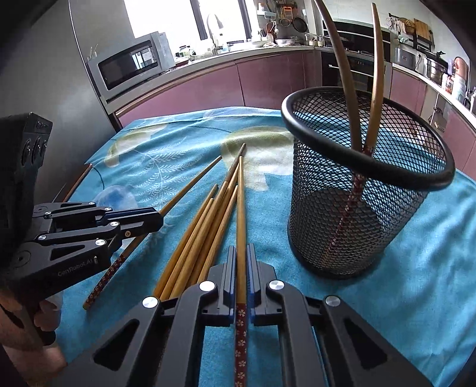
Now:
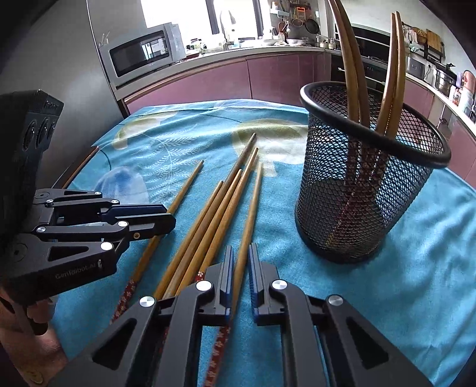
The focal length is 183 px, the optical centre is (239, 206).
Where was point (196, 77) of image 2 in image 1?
[186, 85]
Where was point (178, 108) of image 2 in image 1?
[168, 120]
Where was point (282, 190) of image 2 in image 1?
[274, 205]
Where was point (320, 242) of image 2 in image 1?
[313, 261]
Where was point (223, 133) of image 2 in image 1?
[212, 146]
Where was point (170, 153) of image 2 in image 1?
[160, 170]
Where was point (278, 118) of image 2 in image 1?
[268, 125]
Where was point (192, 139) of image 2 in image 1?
[181, 153]
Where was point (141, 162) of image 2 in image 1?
[132, 181]
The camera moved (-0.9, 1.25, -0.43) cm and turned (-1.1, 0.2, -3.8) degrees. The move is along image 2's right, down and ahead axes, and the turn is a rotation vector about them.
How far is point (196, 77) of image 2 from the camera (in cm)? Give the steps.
Match in image 1: (186, 85)
Lens distortion: too large to triangulate
Depth ≈ 66.6 cm
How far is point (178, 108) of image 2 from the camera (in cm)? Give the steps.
Match in image 1: (168, 120)
Lens distortion: too large to triangulate
Depth ≈ 33.7 cm
